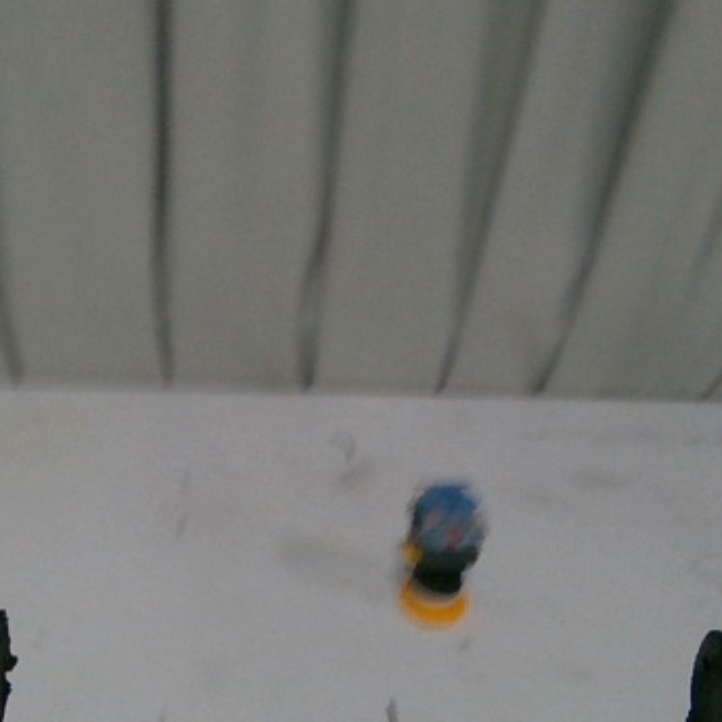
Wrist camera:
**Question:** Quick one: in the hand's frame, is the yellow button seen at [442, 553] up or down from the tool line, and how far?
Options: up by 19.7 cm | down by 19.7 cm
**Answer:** down by 19.7 cm

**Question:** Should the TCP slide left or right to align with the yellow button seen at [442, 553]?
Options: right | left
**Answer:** right

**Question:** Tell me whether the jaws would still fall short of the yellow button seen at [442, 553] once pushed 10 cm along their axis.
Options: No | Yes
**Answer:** Yes

